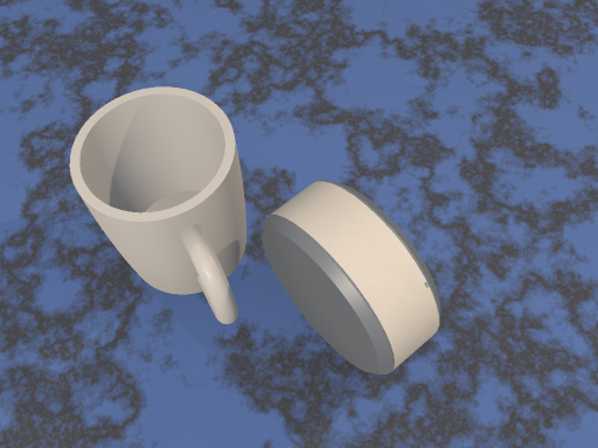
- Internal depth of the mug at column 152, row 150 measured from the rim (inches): 3
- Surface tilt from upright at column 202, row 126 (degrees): 1
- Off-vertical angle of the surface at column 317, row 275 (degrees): 0
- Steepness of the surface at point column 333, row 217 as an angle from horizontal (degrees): 12
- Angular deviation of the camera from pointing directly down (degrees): 30
